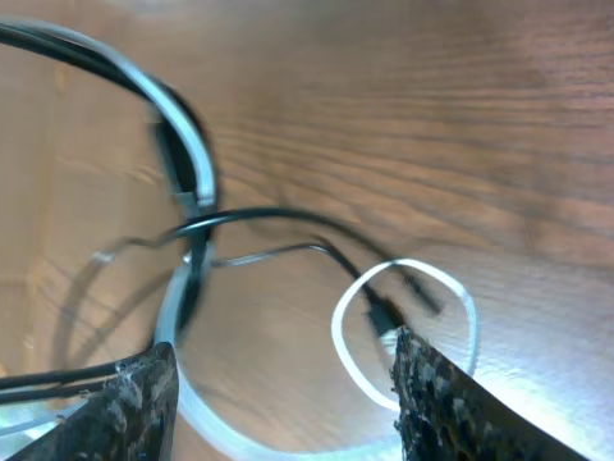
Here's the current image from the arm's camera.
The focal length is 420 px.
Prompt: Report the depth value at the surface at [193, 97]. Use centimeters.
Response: approximately 45.3 cm

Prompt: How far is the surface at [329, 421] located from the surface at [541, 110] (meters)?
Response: approximately 0.243 m

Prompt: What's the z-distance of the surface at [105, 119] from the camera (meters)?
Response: approximately 0.618 m

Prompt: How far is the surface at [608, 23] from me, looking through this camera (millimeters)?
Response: approximately 211 mm

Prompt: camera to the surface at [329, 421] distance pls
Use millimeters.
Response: approximately 307 mm

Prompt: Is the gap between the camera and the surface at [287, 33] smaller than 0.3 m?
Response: no

